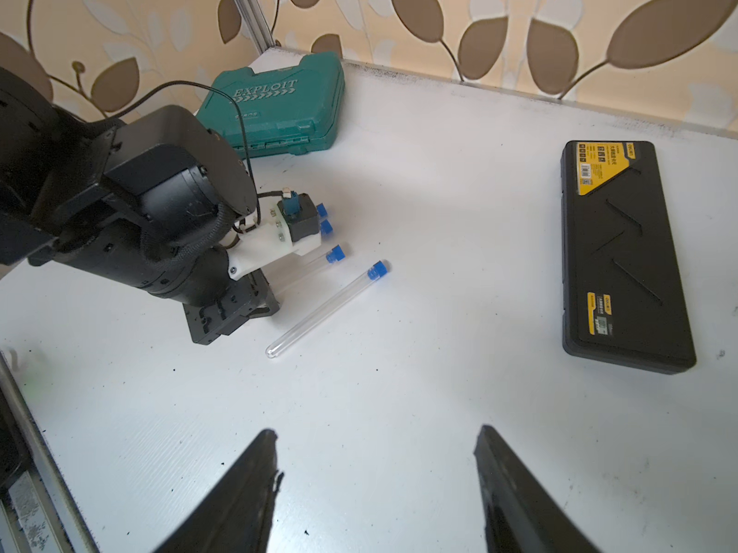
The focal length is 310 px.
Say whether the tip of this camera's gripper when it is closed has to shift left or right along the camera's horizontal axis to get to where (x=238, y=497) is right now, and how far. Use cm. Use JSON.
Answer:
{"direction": "left", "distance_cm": 3.0}

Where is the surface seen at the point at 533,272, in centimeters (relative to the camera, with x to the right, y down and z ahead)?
(17.9, -0.4, 33.7)

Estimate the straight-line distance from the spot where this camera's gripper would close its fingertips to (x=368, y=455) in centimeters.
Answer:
21.7

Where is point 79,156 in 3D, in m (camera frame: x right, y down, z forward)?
(-0.175, -0.068, 0.186)

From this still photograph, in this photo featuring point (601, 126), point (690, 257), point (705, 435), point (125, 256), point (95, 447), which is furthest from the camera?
point (601, 126)

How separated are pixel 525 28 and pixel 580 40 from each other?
74 millimetres

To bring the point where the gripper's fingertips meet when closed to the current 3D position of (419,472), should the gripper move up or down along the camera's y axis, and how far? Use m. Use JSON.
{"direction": "down", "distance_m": 0.110}

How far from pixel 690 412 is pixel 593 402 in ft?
0.229

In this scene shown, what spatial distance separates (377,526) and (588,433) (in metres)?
0.190

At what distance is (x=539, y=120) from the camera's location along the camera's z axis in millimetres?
442

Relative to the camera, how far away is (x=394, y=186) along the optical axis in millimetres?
440

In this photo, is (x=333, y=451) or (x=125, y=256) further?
(x=333, y=451)

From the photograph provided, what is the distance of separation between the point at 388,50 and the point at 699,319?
586 mm

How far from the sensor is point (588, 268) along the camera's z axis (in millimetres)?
302

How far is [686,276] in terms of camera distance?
1.004 feet

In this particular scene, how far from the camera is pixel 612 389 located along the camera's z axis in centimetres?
27.4

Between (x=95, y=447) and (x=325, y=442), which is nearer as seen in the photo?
(x=325, y=442)

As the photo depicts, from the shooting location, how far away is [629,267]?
0.294 metres

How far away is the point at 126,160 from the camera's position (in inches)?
6.87

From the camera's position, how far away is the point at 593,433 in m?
0.262

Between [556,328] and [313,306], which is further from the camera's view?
[313,306]

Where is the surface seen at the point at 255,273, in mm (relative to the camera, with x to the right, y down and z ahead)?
(-113, -3, 310)

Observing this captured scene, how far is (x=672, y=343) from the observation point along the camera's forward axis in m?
0.259

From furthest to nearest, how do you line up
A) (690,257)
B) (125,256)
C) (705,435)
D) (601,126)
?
(601,126) > (690,257) > (705,435) > (125,256)

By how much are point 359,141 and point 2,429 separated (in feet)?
1.896

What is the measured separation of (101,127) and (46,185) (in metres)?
0.044

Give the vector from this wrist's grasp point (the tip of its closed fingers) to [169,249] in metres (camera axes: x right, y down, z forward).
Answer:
(-0.139, -0.067, 0.118)
